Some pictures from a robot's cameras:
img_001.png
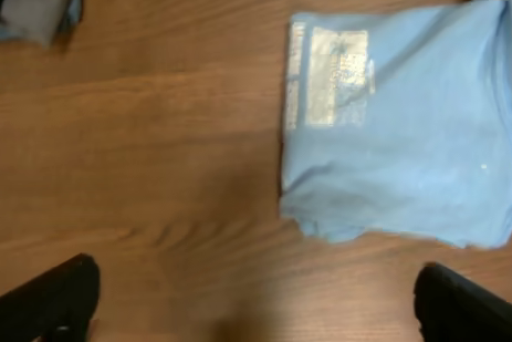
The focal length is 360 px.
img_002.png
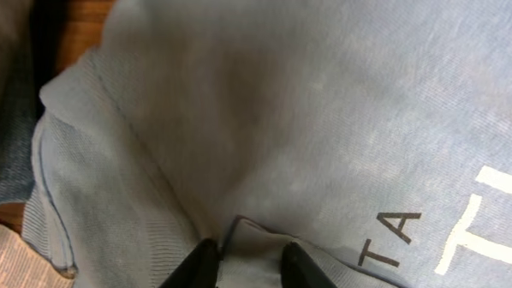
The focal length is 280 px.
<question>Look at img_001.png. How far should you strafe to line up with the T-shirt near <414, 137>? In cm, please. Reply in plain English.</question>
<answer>Roughly 13.9cm right for the T-shirt near <414, 137>.</answer>
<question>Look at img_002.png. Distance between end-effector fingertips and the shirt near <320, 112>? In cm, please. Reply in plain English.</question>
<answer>Around 5.3cm to the shirt near <320, 112>.</answer>
